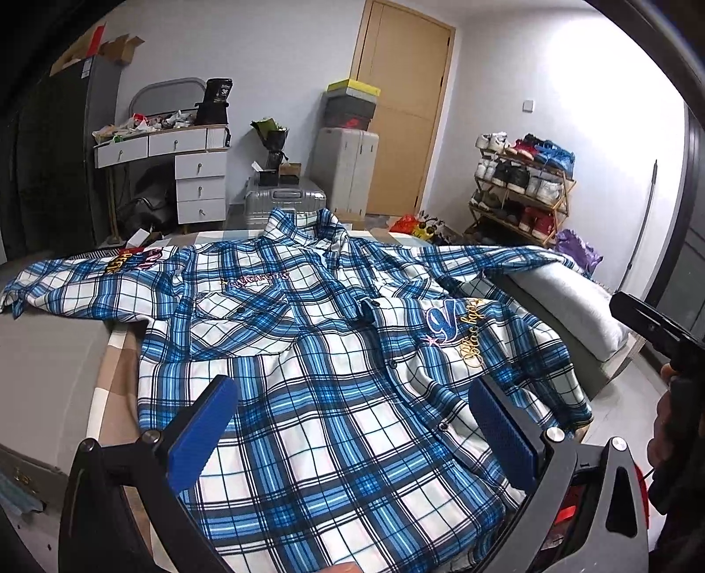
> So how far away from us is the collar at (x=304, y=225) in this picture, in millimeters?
Approximately 571 millimeters.
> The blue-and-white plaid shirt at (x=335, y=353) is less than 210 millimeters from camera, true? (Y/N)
N
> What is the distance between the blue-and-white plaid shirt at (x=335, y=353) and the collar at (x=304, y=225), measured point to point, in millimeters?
Somewhere around 386 millimeters.
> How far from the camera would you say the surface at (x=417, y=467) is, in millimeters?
Roughly 194 millimeters from the viewpoint.
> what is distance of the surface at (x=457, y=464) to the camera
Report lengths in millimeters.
Depth: 200 millimeters.
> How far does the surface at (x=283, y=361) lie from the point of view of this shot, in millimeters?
Depth: 250 millimeters.
